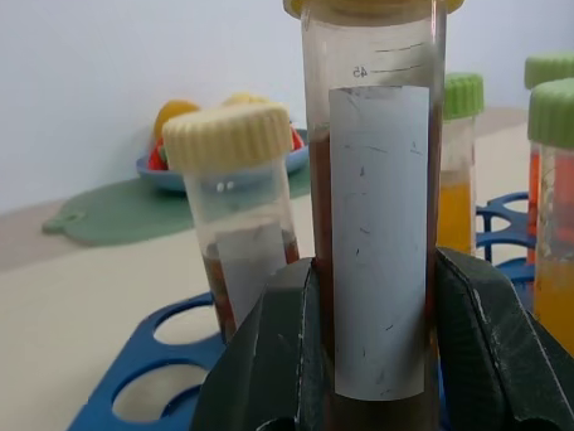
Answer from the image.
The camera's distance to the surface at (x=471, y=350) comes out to 0.069 m.
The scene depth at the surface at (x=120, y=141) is 0.609 m.
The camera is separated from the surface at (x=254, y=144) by 0.133 m.
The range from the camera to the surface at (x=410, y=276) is 0.086 m.
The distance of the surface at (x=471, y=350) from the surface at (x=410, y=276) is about 0.020 m.
